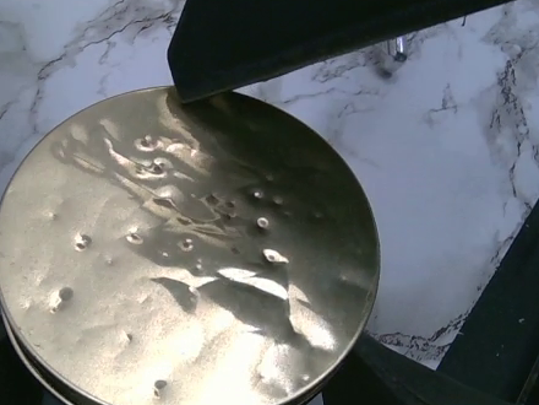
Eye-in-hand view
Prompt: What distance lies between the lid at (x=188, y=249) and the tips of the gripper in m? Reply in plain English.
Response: From the fingertips, the distance to the lid at (x=188, y=249) comes to 0.05 meters.

